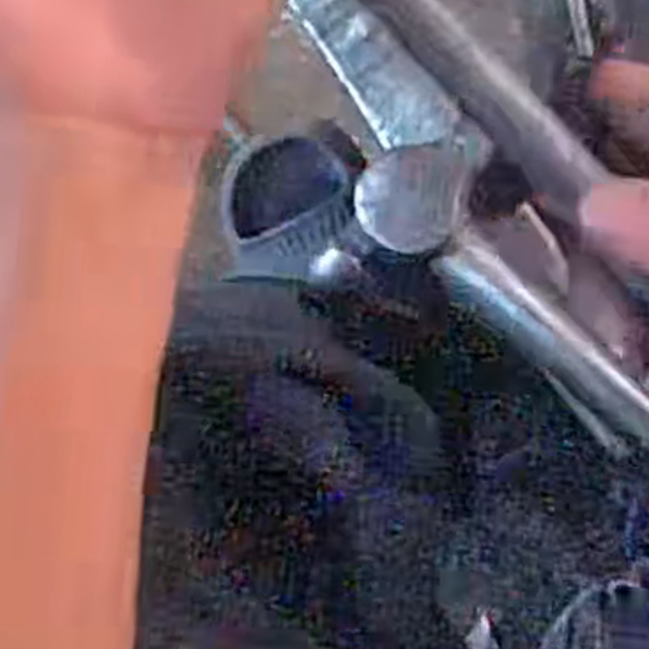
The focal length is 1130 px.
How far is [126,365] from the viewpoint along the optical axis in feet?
0.922

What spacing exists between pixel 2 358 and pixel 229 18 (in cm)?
8.9

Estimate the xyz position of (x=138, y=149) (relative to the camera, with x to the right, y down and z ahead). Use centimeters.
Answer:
(-4.0, -3.8, 25.2)

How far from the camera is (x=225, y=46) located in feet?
0.833

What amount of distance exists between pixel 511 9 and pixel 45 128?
28.27 inches

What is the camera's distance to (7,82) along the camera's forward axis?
0.773 ft

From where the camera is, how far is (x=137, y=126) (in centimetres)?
24.9

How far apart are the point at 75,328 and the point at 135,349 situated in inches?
0.73

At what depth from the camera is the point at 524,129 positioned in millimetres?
264

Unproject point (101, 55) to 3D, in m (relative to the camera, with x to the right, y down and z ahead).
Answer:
(-0.045, -0.056, 0.239)

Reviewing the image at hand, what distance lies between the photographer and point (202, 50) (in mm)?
251

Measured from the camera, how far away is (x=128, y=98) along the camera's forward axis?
245 millimetres

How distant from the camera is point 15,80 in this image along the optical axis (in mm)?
236

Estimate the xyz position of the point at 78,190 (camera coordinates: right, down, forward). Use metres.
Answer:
(-0.052, -0.029, 0.249)

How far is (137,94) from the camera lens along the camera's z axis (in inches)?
9.68
